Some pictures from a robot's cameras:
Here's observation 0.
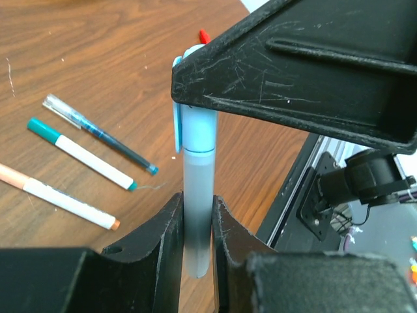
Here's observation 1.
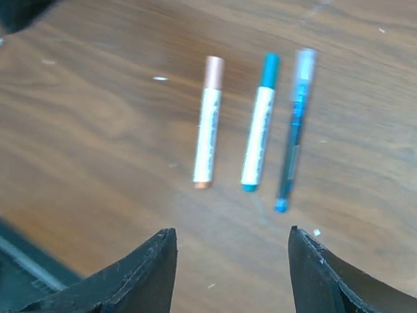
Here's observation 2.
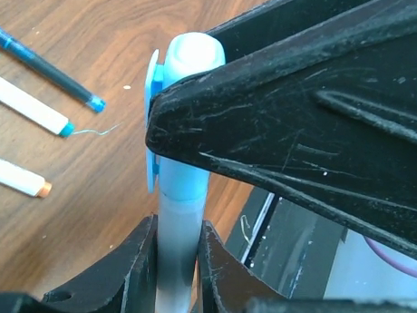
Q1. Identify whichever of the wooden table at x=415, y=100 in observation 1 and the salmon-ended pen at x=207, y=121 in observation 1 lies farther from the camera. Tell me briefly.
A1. The salmon-ended pen.

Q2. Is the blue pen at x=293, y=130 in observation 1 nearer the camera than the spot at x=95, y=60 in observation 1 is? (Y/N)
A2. Y

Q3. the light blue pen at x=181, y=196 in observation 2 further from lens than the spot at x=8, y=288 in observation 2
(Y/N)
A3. N

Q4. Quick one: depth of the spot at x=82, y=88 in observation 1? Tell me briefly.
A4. Roughly 42.1 centimeters.

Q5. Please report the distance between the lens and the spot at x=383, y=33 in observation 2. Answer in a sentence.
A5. The spot at x=383, y=33 in observation 2 sits about 6.2 centimeters away.

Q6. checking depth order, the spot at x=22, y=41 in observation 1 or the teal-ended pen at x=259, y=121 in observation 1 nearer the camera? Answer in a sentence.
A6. The closer one is the teal-ended pen at x=259, y=121 in observation 1.

